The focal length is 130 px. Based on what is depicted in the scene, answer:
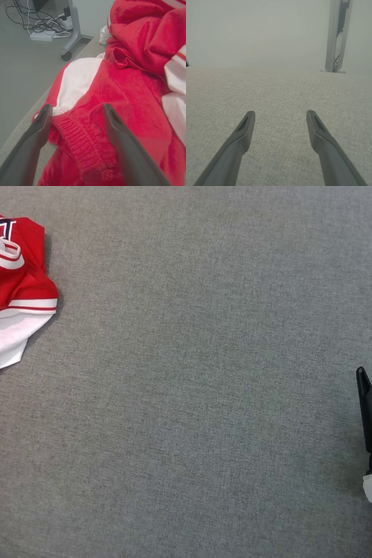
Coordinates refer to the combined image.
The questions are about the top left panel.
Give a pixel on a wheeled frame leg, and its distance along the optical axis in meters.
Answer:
[75,28], 0.743 meters

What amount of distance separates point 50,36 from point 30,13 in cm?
48.3

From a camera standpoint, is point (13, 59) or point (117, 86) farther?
point (13, 59)

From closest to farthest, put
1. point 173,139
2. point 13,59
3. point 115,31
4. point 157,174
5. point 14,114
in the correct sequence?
point 157,174 < point 173,139 < point 115,31 < point 14,114 < point 13,59

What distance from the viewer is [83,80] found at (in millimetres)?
134

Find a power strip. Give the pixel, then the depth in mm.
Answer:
(41, 35), 892 mm

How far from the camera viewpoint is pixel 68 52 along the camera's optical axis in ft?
2.412

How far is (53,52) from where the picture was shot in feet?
2.648

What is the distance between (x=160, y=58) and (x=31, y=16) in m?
1.339

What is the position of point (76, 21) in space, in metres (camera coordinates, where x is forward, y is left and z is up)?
(0.713, 0.095, 0.401)

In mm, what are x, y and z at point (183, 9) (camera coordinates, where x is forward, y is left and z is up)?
(123, -84, 77)

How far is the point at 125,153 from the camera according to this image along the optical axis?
6.6cm

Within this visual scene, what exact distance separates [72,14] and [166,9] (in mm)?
664

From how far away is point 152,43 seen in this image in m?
0.131

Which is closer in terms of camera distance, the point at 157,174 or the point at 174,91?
the point at 157,174

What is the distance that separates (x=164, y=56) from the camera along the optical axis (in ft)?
0.427

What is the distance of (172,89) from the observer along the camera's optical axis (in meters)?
0.122

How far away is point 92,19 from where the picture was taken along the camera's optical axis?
0.671 m

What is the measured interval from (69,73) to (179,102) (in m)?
0.108
